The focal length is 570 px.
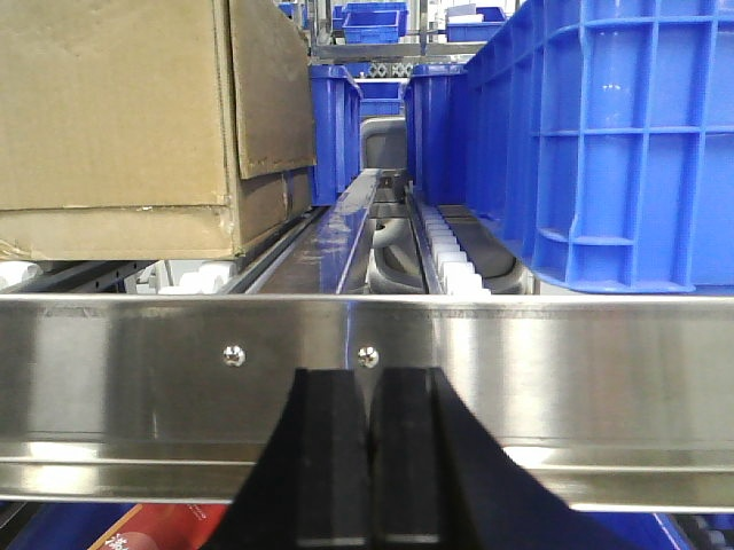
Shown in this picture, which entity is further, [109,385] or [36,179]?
[36,179]

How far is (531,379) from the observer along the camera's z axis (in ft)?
0.81

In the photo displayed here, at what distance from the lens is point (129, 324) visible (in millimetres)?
254

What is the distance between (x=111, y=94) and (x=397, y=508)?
14.88 inches

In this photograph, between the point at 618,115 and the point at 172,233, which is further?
the point at 172,233

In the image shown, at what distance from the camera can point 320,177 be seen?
725mm

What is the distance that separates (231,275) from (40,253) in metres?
0.15

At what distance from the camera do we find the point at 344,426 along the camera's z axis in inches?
3.61

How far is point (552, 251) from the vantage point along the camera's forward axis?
12.72 inches

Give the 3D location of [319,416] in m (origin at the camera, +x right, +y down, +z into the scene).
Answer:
(-0.007, 0.026, 0.094)

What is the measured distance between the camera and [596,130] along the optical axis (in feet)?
0.94

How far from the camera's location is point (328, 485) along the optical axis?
0.255ft

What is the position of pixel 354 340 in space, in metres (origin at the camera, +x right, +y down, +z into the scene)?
(-0.004, 0.037, 0.252)

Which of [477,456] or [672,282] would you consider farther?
[672,282]

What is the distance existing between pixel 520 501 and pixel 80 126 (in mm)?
400

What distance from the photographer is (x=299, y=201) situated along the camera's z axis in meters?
0.64

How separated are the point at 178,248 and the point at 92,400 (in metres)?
0.16

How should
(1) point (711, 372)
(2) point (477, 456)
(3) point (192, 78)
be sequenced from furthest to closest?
(3) point (192, 78) → (1) point (711, 372) → (2) point (477, 456)

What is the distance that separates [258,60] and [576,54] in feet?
0.82

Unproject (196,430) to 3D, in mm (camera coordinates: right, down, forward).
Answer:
(-76, 79, 260)

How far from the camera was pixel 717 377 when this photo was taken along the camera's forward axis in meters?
0.24

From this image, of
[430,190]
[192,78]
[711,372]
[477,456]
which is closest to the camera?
[477,456]

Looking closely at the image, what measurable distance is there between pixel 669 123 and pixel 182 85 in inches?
11.41
